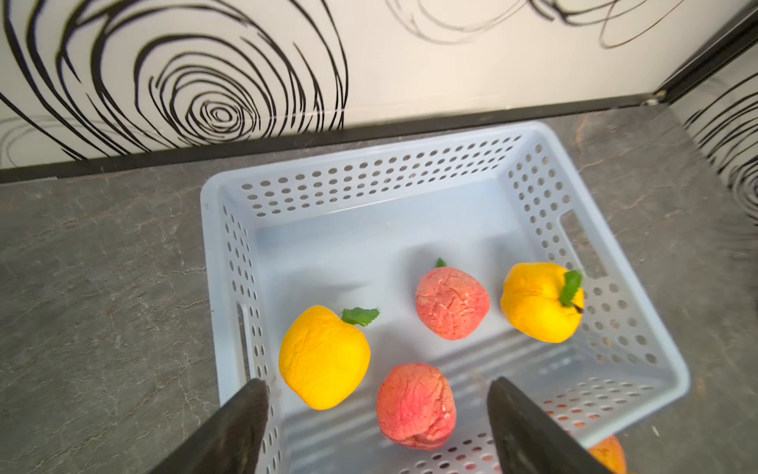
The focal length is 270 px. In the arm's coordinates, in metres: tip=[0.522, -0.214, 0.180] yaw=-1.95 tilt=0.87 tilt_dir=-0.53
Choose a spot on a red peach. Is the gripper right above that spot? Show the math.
Red peach: at (414, 400)
Going straight down, the gripper lands at: (350, 371)
Offset right in the image ≈ 0.049 m
Offset up in the image ≈ -0.019 m
Image right, in the arm's axes = (cos(yaw), sin(yaw)) = (cos(-1.95), sin(-1.95)) = (-0.370, -0.929)
Image up, in the arm's axes = (-sin(yaw), cos(yaw)) = (0.929, -0.370)
Move = offset right × image right + offset up × image up = 0.049 × (-0.370, -0.929) + (-0.019) × (0.929, -0.370) = (-0.036, -0.038) m
Target = tip + move = (0.522, -0.214) + (-0.036, -0.038) = (0.486, -0.252) m
Length of the move = √((-0.036)² + (-0.038)²) = 0.052 m
Lined up (within 0.02 m)? 0.052 ≥ 0.02, so no
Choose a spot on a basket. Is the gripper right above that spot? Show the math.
Basket: at (330, 229)
Going straight down, the gripper lands at: (350, 371)
Offset right in the image ≈ -0.023 m
Offset up in the image ≈ 0.130 m
Image right, in the arm's axes = (cos(yaw), sin(yaw)) = (cos(-1.95), sin(-1.95)) = (-0.370, -0.929)
Image up, in the arm's axes = (-sin(yaw), cos(yaw)) = (0.929, -0.370)
Move = offset right × image right + offset up × image up = -0.023 × (-0.370, -0.929) + 0.130 × (0.929, -0.370) = (0.129, -0.027) m
Target = tip + move = (0.522, -0.214) + (0.129, -0.027) = (0.651, -0.241) m
Length of the move = √(0.129² + (-0.027)²) = 0.132 m
Lined up (within 0.02 m)? 0.132 ≥ 0.02, so no
